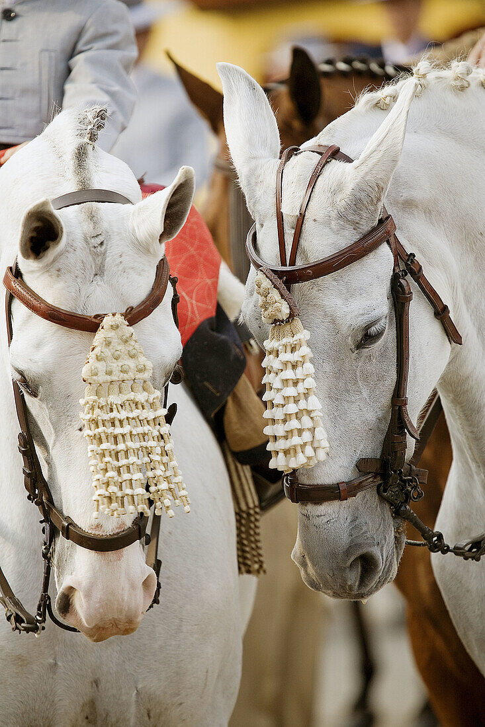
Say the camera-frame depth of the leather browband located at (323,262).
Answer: It's 141 cm away.
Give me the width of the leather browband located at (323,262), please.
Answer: Approximately 2 cm.
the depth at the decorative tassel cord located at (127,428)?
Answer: That's 131 cm.
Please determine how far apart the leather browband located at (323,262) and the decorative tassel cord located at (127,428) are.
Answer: The distance is about 34 cm.
